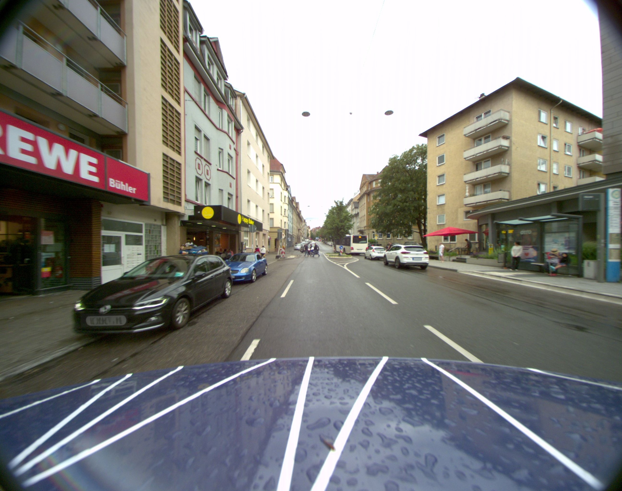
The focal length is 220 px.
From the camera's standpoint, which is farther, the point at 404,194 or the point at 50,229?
the point at 404,194

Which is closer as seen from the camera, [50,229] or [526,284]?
[50,229]

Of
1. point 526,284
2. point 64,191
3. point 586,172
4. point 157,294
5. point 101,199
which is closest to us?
point 157,294

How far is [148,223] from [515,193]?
104ft

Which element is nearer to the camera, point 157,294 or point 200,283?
point 157,294

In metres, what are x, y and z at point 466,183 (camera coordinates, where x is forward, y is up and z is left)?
(26.73, 7.85, -18.93)

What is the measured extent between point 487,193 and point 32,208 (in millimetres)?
32208

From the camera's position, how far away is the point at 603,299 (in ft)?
21.2

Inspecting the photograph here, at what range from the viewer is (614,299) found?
6273 millimetres

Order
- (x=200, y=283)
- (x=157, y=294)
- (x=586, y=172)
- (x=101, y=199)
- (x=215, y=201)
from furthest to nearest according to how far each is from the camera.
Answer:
(x=586, y=172), (x=215, y=201), (x=101, y=199), (x=200, y=283), (x=157, y=294)

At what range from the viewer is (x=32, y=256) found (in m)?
6.78

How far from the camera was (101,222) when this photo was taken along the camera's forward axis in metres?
8.09

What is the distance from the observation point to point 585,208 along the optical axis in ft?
26.3

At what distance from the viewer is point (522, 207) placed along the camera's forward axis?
1618 centimetres

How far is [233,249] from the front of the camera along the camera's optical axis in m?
20.7

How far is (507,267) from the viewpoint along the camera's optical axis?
13016 millimetres

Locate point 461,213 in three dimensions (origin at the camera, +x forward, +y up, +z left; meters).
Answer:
(27.39, 4.26, -18.70)

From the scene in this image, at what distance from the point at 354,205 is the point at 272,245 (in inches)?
1688

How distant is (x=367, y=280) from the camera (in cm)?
974

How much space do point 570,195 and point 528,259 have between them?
17.0 ft

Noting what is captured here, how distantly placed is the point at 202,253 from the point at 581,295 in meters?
15.8

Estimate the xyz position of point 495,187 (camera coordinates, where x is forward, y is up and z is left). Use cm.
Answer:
(2393, 664, -2009)

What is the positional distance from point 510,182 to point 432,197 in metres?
9.05
